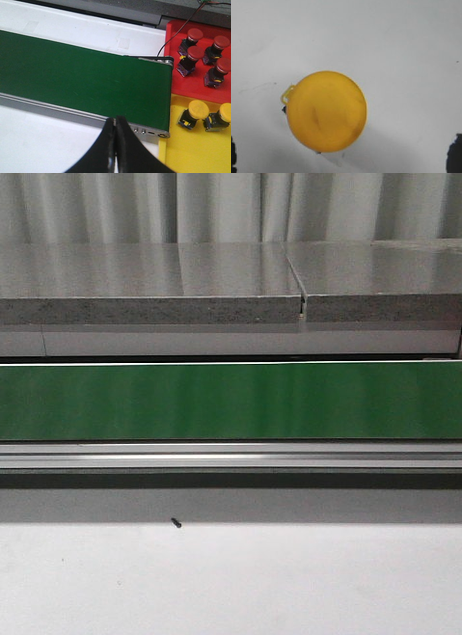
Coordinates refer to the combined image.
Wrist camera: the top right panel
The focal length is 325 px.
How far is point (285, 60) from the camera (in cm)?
23.0
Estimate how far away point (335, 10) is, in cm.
24.3
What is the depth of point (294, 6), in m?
0.24
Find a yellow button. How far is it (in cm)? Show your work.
Location: (327, 110)
Edge pixels: (292, 132), (362, 90)
Span in the image = √((362 − 292)² + (132 − 90)²) = 82 px
Physical span ≈ 3.9 cm
Distance = focal length × physical span / span in the image = 325 × 3.9 / 82 = 15.5 cm
